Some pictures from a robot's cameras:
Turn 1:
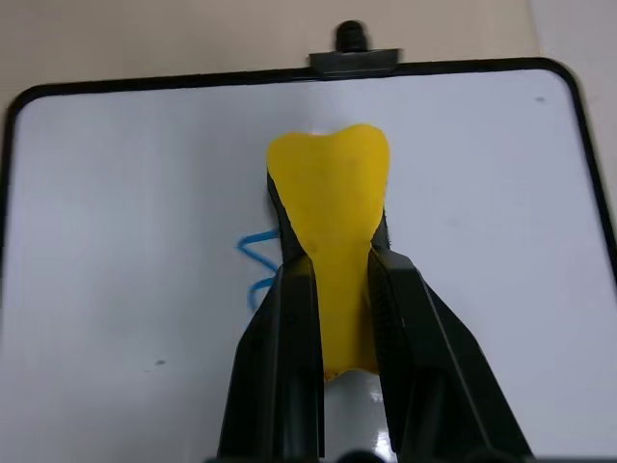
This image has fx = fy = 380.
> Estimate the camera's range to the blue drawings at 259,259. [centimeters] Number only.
11.7
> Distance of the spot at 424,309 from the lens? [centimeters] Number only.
7.1
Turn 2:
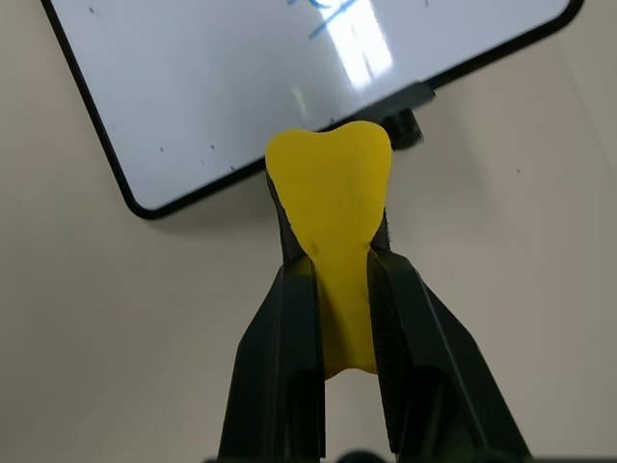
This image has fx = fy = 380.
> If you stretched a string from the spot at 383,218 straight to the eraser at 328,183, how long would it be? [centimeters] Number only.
1.9
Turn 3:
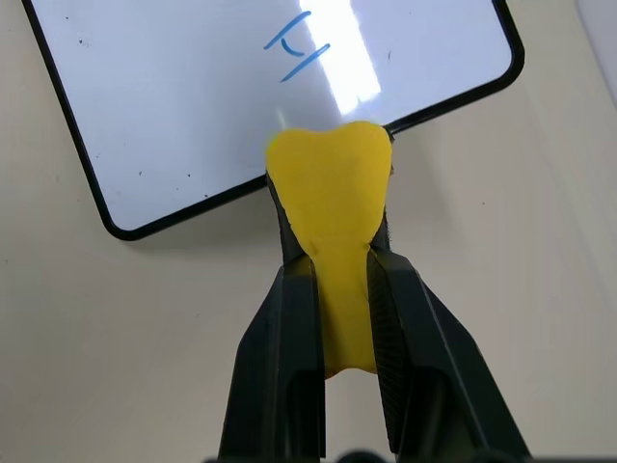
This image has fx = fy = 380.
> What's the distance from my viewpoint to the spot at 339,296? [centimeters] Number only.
8.8
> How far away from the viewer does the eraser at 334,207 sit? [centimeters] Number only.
9.8
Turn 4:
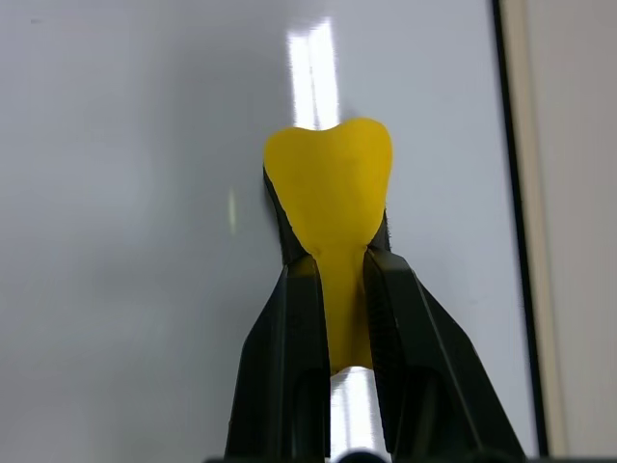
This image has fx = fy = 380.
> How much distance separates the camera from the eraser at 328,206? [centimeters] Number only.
9.9
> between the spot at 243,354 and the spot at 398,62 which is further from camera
spot at 398,62
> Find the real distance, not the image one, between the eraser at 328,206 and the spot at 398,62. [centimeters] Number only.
5.9
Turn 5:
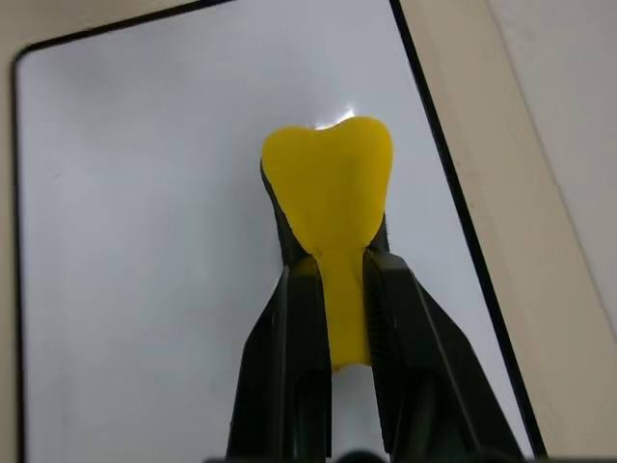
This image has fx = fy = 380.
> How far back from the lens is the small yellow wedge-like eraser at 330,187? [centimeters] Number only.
10.4
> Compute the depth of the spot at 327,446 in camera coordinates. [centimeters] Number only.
6.9
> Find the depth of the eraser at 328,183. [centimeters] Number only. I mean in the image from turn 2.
9.7
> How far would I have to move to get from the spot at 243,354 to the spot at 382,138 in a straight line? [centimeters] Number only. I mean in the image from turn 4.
6.9
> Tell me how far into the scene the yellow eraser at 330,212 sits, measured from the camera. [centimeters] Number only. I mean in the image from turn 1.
10.4
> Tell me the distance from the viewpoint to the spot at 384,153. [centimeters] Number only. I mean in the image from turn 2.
10.4
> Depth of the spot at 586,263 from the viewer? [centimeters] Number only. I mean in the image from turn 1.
11.8
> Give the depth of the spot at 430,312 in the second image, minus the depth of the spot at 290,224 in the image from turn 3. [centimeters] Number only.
-2.9
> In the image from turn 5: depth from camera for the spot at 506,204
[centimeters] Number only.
17.0
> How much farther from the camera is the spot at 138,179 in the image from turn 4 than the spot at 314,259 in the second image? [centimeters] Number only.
2.4
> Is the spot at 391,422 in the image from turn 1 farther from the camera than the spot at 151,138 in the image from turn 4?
no
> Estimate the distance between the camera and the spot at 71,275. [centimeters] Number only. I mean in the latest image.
17.0
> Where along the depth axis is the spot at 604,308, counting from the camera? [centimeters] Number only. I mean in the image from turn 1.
11.5
